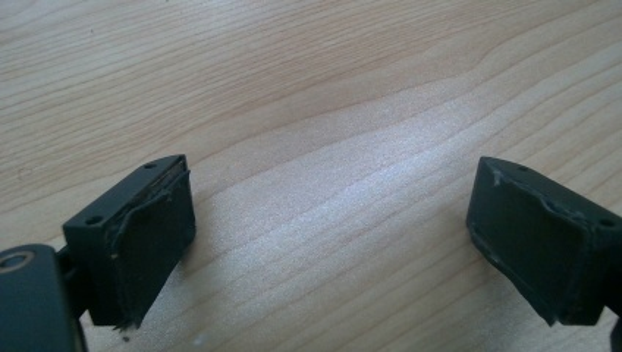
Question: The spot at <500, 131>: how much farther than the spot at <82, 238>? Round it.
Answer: 8 cm

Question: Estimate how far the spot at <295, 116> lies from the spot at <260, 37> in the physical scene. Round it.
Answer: 5 cm

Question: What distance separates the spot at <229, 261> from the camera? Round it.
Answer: 12 cm

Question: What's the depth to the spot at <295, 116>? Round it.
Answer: 14 cm

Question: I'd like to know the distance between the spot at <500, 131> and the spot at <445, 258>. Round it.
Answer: 6 cm

